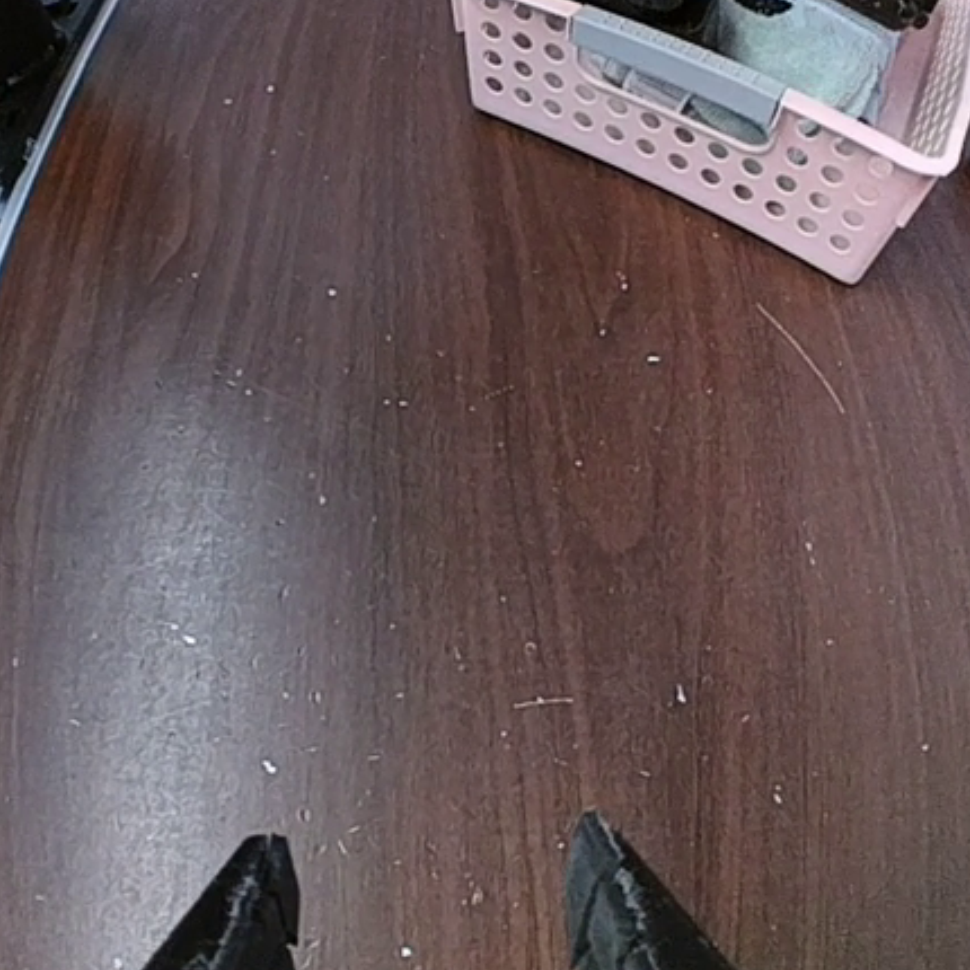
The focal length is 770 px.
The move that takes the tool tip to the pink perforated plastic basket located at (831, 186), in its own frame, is 15 cm right, 8 cm up and 21 cm forward.
